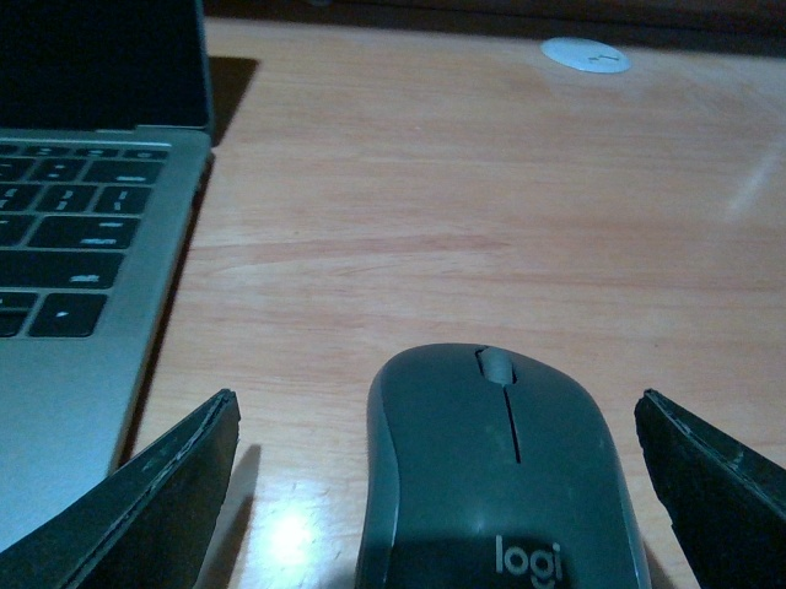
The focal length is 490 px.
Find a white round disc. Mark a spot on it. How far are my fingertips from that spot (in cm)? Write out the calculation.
Where the fingertips would meet: pixel (431, 410), depth ≈ 10.0 cm
White round disc: pixel (585, 55), depth ≈ 37.2 cm
Ahead = object depth - fingertip depth = 37.2 - 10.0 = 27.2 cm
Right of the fingertips ≈ 13.9 cm
Down from the fingertips ≈ -21.0 cm
Total distance = sqrt(ahead^2 + right^2 + down^2) = sqrt(27.2^2 + 13.9^2 + (-21.0)^2) = 37.1 cm
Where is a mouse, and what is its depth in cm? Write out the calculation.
Location: (498, 474)
Edge pixels: (369, 466), (620, 466)
Size in pixels = 620 - 369 = 251 px
Actual size ≈ 5.0 cm
Distance = focal length * actual size / size in pixels = 490 * 5.0 / 251 = 9.8 cm
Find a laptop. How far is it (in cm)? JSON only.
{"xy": [74, 247], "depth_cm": 15.7}
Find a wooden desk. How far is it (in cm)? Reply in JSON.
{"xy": [493, 221], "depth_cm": 21.1}
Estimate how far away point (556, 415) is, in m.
0.10
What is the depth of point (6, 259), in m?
0.15
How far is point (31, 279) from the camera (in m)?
0.14
